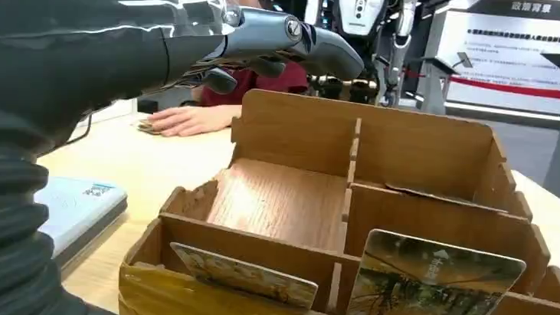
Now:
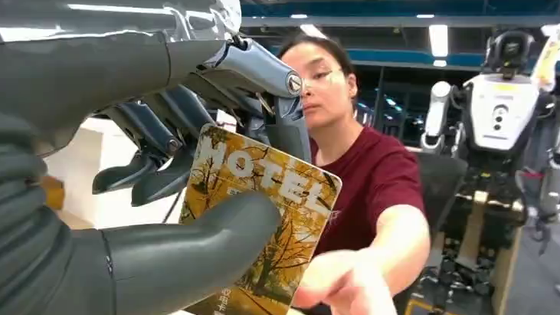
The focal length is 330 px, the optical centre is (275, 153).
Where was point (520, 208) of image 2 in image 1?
[375, 84]
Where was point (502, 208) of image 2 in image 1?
[363, 84]
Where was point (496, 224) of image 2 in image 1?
[359, 97]
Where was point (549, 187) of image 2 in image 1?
[393, 64]
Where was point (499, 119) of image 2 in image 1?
[360, 9]
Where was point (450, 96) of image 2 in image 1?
out of view
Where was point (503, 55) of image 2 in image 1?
out of view
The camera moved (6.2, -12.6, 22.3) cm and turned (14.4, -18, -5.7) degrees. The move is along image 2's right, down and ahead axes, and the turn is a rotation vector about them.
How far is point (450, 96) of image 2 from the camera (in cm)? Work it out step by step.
Same point in image 1: out of view, so can't triangulate
Estimated depth ≈ 172.4 cm
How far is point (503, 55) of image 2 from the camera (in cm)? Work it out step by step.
Same point in image 1: out of view, so can't triangulate
Estimated depth ≈ 161.6 cm
